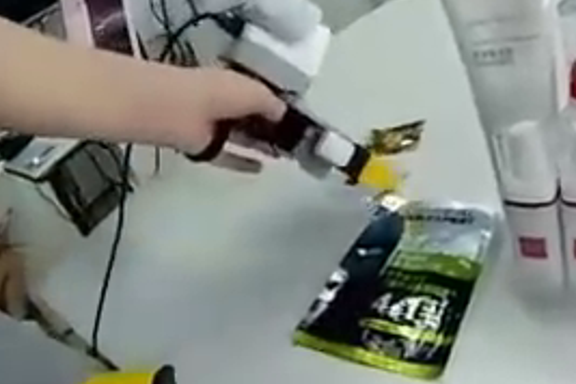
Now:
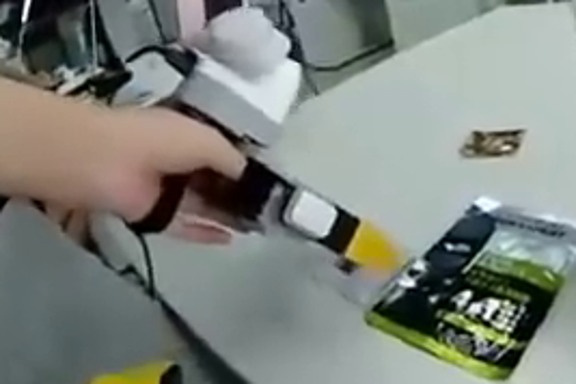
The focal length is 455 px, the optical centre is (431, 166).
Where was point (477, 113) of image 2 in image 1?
[374, 112]
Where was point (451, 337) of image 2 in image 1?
[379, 343]
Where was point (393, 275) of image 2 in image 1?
[313, 290]
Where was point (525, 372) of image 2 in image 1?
[457, 366]
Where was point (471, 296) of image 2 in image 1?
[391, 299]
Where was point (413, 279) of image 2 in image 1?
[332, 291]
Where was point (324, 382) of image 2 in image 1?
out of view
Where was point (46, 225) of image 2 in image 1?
out of view
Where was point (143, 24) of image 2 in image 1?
hidden
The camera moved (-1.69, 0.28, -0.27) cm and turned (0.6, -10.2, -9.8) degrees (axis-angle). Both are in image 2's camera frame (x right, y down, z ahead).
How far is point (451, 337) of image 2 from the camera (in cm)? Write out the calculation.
Same point in image 1: (379, 343)
Lens distortion: too large to triangulate
Depth ≈ 27.8 cm
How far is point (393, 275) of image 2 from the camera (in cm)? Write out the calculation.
Same point in image 1: (313, 290)
Lens distortion: too large to triangulate
Depth ≈ 34.5 cm
